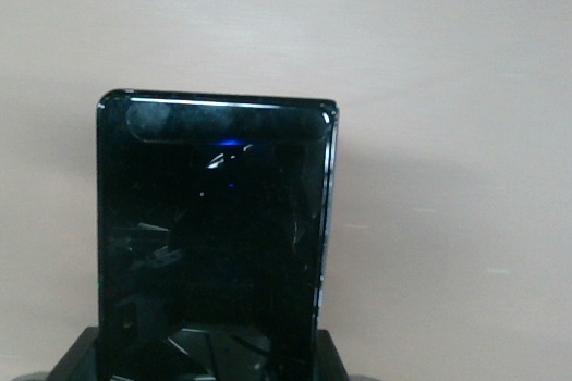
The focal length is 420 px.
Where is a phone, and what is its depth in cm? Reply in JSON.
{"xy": [215, 182], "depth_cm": 12.5}
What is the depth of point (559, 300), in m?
0.212
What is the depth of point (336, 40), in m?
0.191
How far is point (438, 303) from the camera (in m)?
0.216
